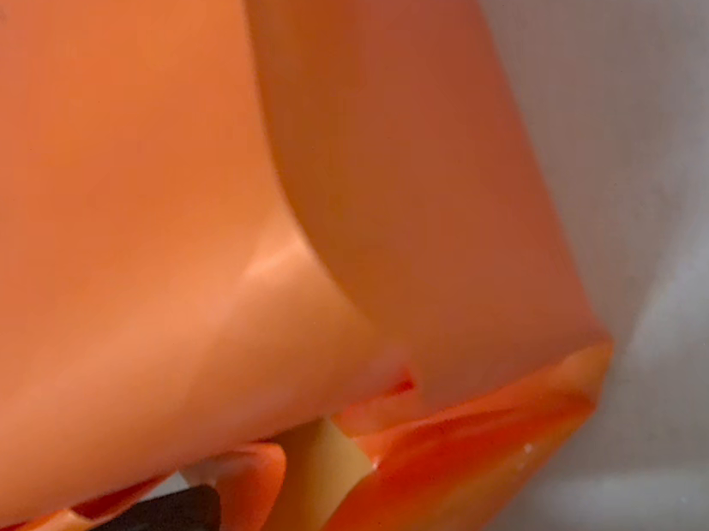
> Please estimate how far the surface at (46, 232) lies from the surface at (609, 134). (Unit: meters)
approximately 0.090 meters
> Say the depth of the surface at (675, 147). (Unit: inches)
approximately 3.7 inches
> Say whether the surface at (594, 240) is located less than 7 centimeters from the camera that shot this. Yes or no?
no
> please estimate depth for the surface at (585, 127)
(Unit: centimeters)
approximately 10.3 centimeters
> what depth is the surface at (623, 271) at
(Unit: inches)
approximately 3.9 inches
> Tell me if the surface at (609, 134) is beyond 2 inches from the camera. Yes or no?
yes
